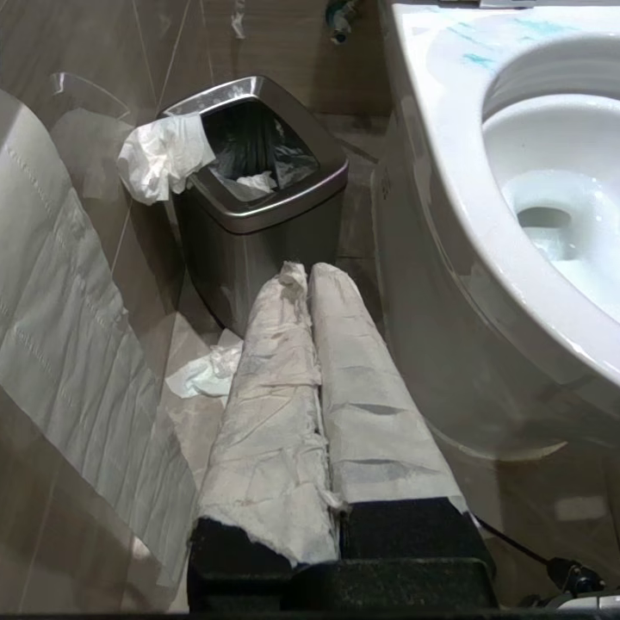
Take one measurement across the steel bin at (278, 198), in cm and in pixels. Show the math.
True size ≈ 21.7 cm
Edge pixels: (177, 219), (347, 184)
Apparent size = √((347 - 177)² + (219 - 184)²) = 174 px
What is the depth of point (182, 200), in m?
0.70
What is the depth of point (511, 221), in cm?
44.3
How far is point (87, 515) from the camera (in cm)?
56.8
